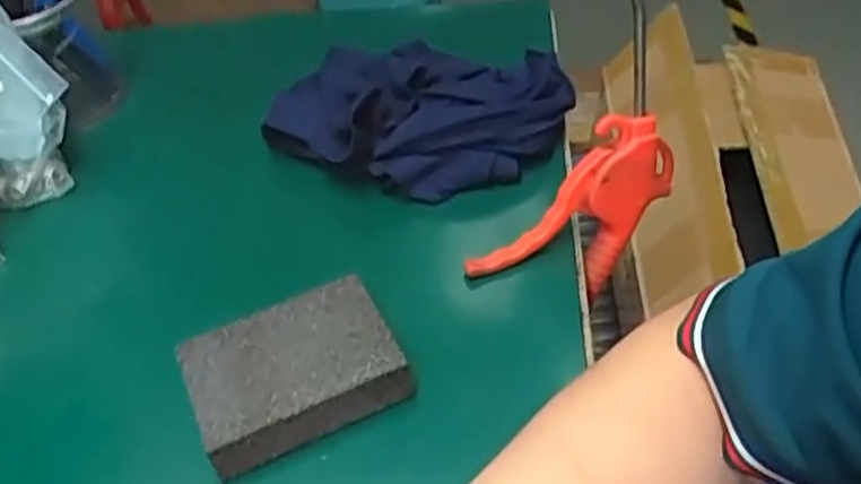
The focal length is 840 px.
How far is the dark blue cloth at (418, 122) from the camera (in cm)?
55.4
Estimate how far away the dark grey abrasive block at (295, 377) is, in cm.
41.6
